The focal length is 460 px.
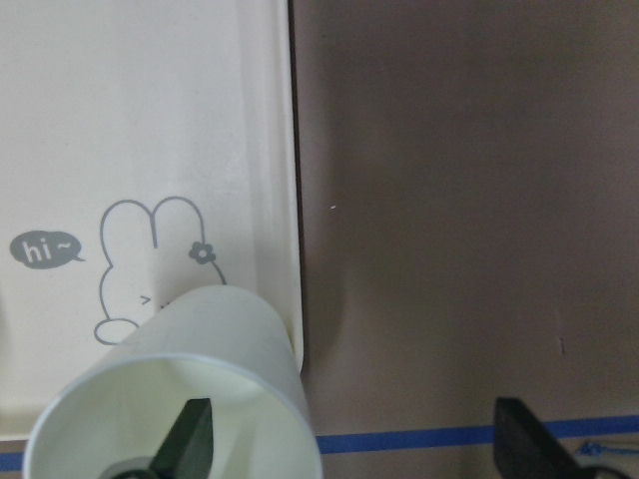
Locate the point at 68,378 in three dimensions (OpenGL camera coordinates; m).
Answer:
(-0.112, -0.061, -0.204)

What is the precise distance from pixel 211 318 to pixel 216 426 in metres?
0.07

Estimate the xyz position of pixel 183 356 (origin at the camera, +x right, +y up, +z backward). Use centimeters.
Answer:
(-3.6, -3.0, -12.1)

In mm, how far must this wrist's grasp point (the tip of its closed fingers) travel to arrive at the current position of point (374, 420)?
66

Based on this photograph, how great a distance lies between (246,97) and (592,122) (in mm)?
142

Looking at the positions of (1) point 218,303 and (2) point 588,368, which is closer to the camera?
(1) point 218,303

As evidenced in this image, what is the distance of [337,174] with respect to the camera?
0.19 m

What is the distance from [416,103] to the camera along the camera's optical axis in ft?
0.61

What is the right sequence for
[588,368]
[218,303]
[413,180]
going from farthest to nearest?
[588,368] → [413,180] → [218,303]

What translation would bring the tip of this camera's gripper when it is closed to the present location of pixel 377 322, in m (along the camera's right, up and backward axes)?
(0.013, 0.021, -0.047)

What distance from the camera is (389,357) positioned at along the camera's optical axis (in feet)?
0.69

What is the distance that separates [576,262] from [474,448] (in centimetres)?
10.1

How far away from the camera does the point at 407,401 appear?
21.7 centimetres

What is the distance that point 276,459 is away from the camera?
6.28 inches

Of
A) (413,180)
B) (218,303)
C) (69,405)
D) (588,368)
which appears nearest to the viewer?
(69,405)

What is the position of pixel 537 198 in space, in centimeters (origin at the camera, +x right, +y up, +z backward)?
(9.2, 1.9, -19.8)

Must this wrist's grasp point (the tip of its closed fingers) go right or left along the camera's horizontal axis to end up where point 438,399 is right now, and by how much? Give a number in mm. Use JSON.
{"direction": "right", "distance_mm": 42}

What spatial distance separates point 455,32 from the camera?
0.18 metres

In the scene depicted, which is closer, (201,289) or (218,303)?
(218,303)

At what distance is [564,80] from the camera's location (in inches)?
7.34

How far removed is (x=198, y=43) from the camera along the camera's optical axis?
0.17 meters

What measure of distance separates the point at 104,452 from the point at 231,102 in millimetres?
130

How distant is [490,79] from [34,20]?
0.17 meters

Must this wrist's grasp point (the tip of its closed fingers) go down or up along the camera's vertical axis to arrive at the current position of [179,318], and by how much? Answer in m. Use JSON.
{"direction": "up", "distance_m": 0.032}

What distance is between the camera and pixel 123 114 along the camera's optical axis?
179 millimetres

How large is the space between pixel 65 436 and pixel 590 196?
21.3cm

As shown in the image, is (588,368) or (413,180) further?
(588,368)
